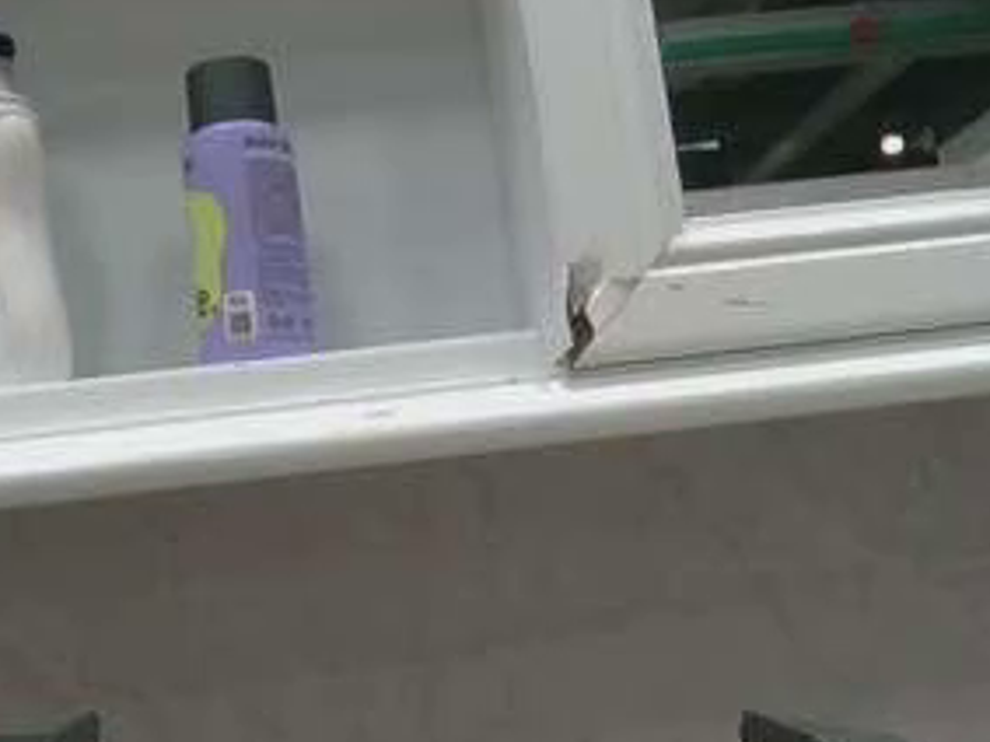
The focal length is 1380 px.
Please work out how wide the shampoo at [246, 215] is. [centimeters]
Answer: Approximately 4.1 cm.
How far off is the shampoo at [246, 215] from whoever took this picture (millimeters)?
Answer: 514 mm.
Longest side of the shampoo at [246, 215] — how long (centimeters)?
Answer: Around 12.0 cm, longest side.
